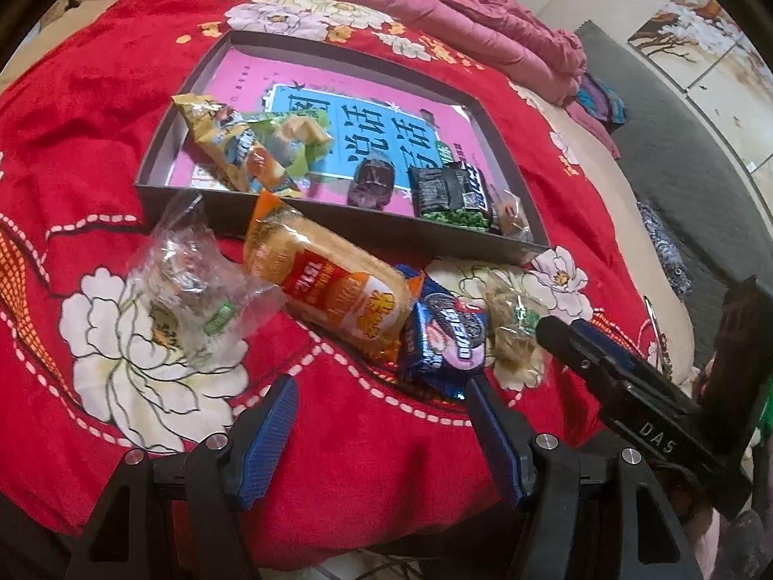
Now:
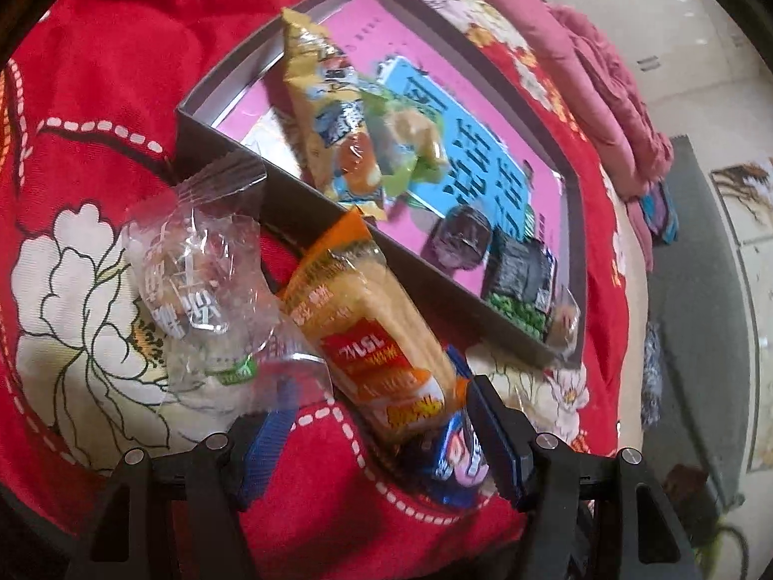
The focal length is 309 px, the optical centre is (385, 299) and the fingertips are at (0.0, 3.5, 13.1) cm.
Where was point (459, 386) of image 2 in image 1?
[411, 285]
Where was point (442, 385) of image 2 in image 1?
[386, 282]
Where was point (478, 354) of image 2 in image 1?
[441, 269]
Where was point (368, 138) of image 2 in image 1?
[264, 149]
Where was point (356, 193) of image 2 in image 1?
[270, 187]
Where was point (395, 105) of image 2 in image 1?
[278, 120]
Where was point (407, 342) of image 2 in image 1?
[338, 258]
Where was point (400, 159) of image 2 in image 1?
[294, 152]
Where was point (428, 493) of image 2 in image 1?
[440, 395]
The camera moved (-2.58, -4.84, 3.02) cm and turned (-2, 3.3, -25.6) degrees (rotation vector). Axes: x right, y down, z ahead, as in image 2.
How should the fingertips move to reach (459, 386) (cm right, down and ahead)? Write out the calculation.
Same point in image 1: (411, 285)
Lens distortion: small
Corrected for the turn = (411, 285) rotated by (2, -3.3, 25.6) degrees = (400, 283)
Parallax in y = 283 - 386 = -103 px
Pixels from centre = 283 - 299 = -16 px
Depth = (focal length * move down - pixels from centre * move ahead) / parallax = (309 * (-4.84) - (-16) * 3.02) / (-103) = (-1495.56 - (-48.32)) / (-103) = -1447.24 / (-103) = 14.1 cm
Right of the camera ≈ 3.5 cm
Down from the camera ≈ 4.2 cm
Offset = (right, down, depth) - fingertips = (3.5, 4.2, 14.1) - (0.0, 3.5, 13.1) = (3.5, 0.7, 1.0) cm
Between the fingers? maybe
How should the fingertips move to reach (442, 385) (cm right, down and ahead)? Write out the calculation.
Same point in image 1: (386, 282)
Lens distortion: small
Corrected for the turn = (386, 282) rotated by (2, -3.3, 25.6) degrees = (378, 270)
Parallax in y = 270 - 385 = -115 px
Pixels from centre = 270 - 299 = -29 px
Depth = (focal length * move down - pixels from centre * move ahead) / parallax = (309 * (-4.84) - (-29) * 3.02) / (-115) = (-1495.56 - (-87.58)) / (-115) = -1407.98 / (-115) = 12.2 cm
Right of the camera = (x - centre x) * depth / focal length = (442 - 385) * 12.2 / 309 = 2.3 cm
Down from the camera = (y - centre y) * depth / focal length = (385 - 299) * 12.2 / 309 = 3.4 cm
Offset = (right, down, depth) - fingertips = (2.3, 3.4, 12.2) - (0.0, 3.5, 13.1) = (2.3, -0.1, -0.9) cm
Between the fingers? maybe
